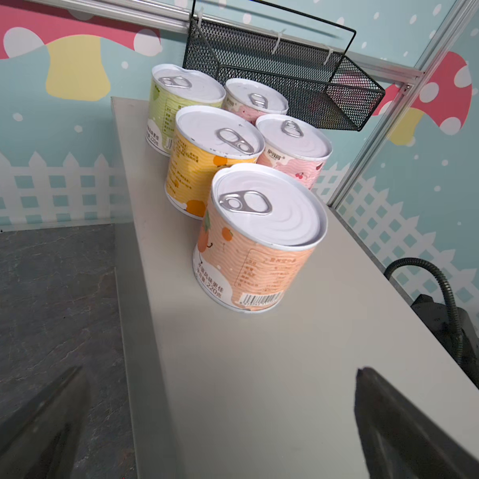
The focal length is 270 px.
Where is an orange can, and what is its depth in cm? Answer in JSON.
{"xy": [258, 236], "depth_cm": 14.5}
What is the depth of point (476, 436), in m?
0.165
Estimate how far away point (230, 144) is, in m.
0.207
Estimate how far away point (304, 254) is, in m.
0.150
